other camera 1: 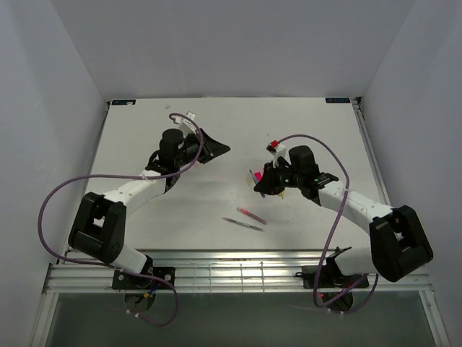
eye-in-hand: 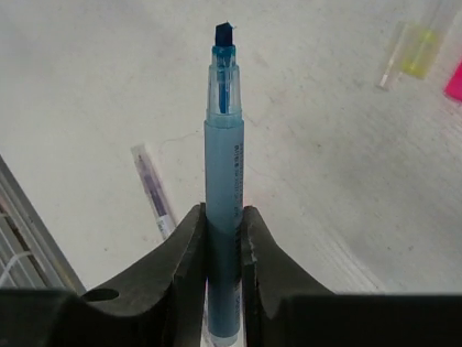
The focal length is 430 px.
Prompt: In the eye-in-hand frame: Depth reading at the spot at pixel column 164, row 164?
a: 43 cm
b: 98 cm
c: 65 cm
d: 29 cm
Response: d: 29 cm

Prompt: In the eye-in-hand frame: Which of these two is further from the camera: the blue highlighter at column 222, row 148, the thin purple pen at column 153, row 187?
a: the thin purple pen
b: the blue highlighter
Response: a: the thin purple pen

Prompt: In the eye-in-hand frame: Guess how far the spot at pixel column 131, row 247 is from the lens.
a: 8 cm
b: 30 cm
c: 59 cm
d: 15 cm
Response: b: 30 cm

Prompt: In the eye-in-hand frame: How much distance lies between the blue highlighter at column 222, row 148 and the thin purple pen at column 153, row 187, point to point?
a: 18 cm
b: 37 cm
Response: a: 18 cm

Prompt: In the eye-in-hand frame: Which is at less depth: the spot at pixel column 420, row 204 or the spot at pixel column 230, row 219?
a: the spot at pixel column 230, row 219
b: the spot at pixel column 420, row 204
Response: a: the spot at pixel column 230, row 219

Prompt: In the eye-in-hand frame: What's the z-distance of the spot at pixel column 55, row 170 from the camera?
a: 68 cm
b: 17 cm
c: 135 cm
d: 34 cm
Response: d: 34 cm

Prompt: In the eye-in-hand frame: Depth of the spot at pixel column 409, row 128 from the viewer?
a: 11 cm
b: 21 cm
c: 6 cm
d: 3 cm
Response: b: 21 cm

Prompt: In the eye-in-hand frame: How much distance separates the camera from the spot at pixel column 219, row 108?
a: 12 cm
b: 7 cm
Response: a: 12 cm

